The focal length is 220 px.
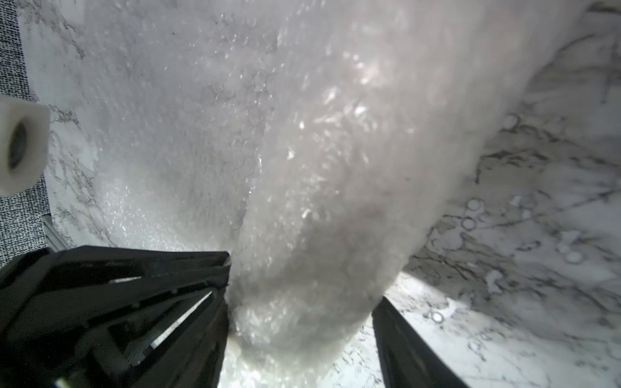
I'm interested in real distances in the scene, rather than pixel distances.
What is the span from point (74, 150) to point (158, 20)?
0.811ft

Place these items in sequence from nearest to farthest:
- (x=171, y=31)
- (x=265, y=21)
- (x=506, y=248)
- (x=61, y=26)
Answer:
(x=506, y=248) < (x=265, y=21) < (x=171, y=31) < (x=61, y=26)

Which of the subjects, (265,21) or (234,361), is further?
(265,21)

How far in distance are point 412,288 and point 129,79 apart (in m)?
0.28

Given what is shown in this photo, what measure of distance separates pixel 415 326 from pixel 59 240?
0.60 metres

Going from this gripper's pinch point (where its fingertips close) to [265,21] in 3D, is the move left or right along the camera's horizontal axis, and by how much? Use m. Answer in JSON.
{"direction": "left", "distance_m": 0.022}

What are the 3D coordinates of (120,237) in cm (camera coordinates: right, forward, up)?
(-22.7, 27.0, -5.7)

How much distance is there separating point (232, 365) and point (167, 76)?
19.3 cm

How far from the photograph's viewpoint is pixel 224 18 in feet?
0.46

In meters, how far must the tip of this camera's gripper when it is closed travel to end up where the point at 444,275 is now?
0.07

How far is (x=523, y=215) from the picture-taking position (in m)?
0.09

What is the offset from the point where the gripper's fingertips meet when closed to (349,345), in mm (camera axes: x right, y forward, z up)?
(29, 41, -41)

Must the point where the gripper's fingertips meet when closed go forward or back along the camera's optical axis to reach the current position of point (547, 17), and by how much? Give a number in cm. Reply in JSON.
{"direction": "back", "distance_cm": 2.1}

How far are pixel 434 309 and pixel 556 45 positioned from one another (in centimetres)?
11.0

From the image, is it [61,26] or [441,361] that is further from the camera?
[61,26]

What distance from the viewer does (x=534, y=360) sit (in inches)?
3.64

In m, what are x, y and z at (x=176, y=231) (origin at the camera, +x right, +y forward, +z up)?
(-0.120, 0.207, -0.038)

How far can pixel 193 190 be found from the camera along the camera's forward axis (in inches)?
7.27

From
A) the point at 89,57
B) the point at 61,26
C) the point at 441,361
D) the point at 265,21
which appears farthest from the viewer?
the point at 61,26

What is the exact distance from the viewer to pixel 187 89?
167 mm

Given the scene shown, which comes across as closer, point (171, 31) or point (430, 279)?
point (430, 279)

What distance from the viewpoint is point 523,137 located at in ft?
0.27

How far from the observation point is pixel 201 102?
0.16 metres

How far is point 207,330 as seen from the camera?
0.245ft

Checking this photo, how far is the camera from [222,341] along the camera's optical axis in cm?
8.8

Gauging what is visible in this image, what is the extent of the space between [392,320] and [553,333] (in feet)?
0.23

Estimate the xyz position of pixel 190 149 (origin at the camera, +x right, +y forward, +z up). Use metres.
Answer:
(-0.092, 0.177, 0.030)
